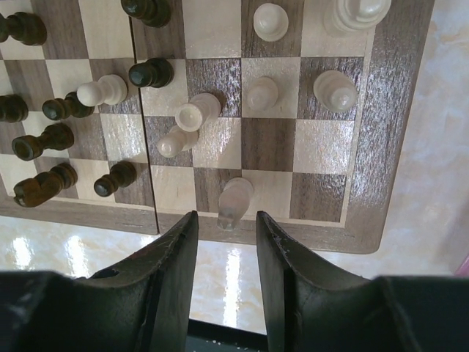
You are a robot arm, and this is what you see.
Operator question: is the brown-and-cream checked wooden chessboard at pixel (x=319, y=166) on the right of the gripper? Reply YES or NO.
YES
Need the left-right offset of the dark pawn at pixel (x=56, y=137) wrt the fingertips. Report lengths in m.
Probably 0.106 m left.
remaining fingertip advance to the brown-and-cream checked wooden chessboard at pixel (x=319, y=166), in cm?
About 2.8 cm along the axis.
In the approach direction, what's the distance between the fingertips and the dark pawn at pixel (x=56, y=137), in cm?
I'd say 5.2 cm.
